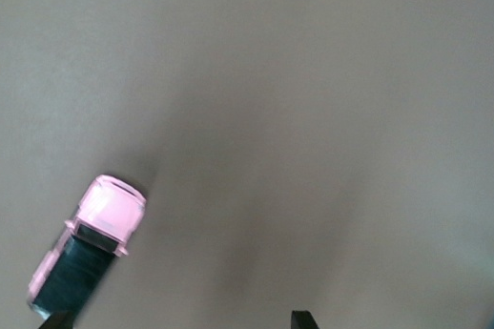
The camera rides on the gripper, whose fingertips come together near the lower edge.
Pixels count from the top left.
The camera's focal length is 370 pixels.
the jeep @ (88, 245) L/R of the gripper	left
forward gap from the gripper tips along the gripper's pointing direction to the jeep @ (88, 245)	0.130 m
